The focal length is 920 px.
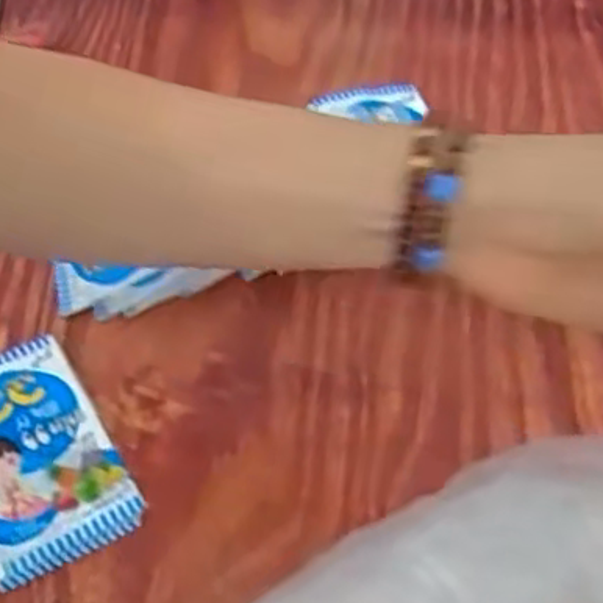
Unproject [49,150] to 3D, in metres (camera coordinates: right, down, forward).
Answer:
(-0.092, -0.055, 0.324)

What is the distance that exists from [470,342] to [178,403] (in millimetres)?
155

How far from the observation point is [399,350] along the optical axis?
493 millimetres

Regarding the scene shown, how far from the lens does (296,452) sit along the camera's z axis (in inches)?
17.83

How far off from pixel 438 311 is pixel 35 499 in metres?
0.226

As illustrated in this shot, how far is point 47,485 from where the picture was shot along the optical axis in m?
0.419

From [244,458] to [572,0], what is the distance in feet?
1.425

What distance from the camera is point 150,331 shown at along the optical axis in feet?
1.576

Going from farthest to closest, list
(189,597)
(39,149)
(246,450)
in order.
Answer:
(246,450) > (189,597) > (39,149)

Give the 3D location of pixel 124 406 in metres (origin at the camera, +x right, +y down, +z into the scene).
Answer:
(-0.088, 0.051, 0.452)

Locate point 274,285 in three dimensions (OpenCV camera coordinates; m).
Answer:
(-0.016, -0.010, 0.509)

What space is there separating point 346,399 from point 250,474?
66 millimetres

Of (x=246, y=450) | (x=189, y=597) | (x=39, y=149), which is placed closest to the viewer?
(x=39, y=149)

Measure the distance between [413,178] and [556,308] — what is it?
7.3 centimetres

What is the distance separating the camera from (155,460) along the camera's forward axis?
0.443 meters

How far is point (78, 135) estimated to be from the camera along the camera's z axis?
1.065 ft

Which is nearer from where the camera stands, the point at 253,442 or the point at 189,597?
the point at 189,597

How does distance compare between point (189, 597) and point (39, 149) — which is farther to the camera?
point (189, 597)

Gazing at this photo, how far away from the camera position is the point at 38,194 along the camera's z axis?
1.069 feet

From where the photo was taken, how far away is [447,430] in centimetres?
48.1

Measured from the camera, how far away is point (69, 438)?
0.432m

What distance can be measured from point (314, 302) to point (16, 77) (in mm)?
225
